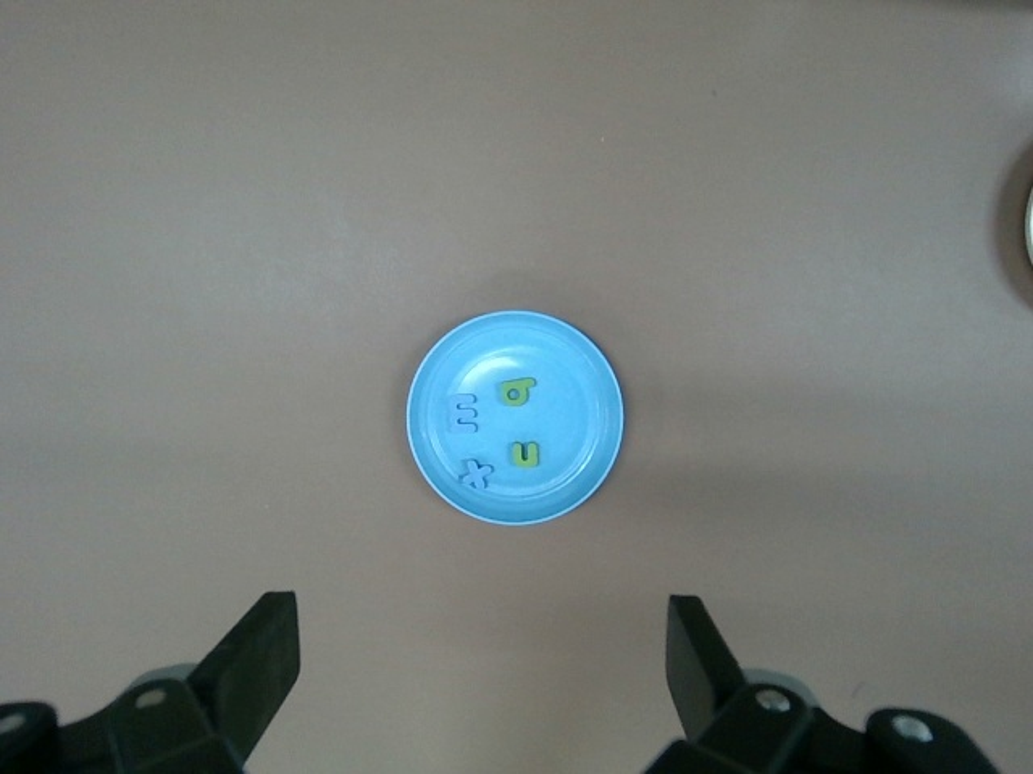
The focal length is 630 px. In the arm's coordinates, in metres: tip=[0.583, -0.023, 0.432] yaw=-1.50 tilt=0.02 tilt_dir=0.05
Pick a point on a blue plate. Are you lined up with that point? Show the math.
Blue plate: pixel (514, 418)
Going straight down, the gripper lands at: (511, 426)
Offset right in the image ~ 0.003 m
Offset up in the image ~ 0.008 m
Image right, in the arm's axes = (cos(yaw), sin(yaw)) = (cos(-1.50), sin(-1.50)) = (0.071, -0.997)
Image up, in the arm's axes = (-sin(yaw), cos(yaw)) = (0.997, 0.071)
Move = offset right * image right + offset up * image up = 0.003 * (0.071, -0.997) + 0.008 * (0.997, 0.071) = (0.008, -0.002) m
Target = tip + move = (0.583, -0.023) + (0.008, -0.002) = (0.591, -0.025) m
Distance to move = sqrt(0.008**2 + (-0.002)**2) = 0.008 m
Lined up (within 0.02 m)? 0.008 < 0.02, so yes
